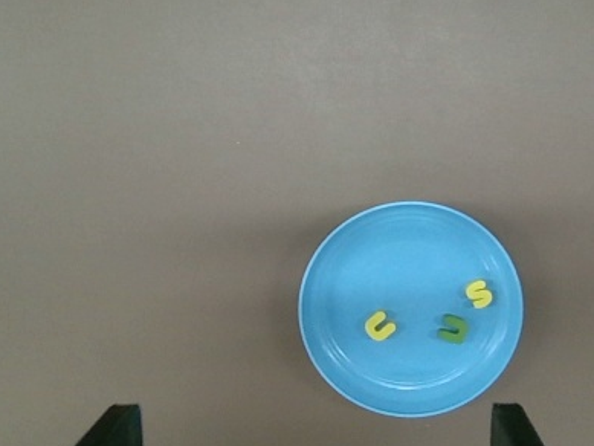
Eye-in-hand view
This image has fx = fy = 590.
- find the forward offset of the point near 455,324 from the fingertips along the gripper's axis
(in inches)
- 14 inches.
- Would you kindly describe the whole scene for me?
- A round blue plate sits on a plain greyish-brown surface, holding two yellow letter-shaped pieces and one green one. The dark tips of a gripper can be seen at the bottom edge of the view. The rest of the surface is empty.
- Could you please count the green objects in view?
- There is one green object.
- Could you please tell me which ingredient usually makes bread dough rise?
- Yeast
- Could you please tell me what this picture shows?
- The picture shows a round blue plate with a few small yellow and green letter-shaped pieces on it, resting on a plain greyish-brown surface.
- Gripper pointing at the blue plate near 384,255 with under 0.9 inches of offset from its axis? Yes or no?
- No.
